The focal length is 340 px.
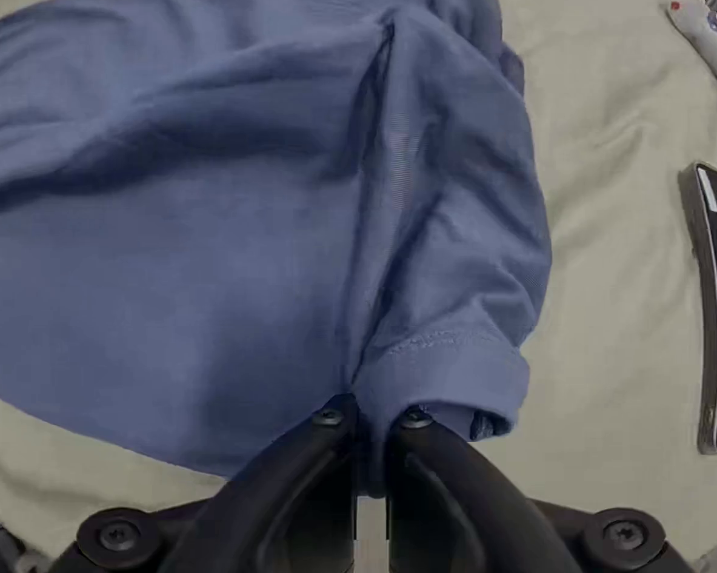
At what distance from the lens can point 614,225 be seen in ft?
0.45

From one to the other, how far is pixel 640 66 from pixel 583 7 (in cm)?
7.0

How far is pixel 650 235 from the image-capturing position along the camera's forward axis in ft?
0.44

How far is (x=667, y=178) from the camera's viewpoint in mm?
135

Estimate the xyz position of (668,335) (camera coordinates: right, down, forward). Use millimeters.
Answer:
(158, 31, 129)

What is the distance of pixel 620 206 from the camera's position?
0.14 meters

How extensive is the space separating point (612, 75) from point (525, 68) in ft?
0.23

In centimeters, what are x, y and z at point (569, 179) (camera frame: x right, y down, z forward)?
(10.4, -5.0, 14.3)

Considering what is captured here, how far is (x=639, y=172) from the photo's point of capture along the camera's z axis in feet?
0.45

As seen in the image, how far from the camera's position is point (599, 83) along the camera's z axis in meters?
0.15

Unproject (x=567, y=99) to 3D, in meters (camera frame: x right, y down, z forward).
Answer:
(0.115, -0.100, 0.146)

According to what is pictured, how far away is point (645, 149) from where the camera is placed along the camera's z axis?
13.9cm

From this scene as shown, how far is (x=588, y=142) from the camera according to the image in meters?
0.14

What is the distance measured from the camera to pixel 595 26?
0.17 metres
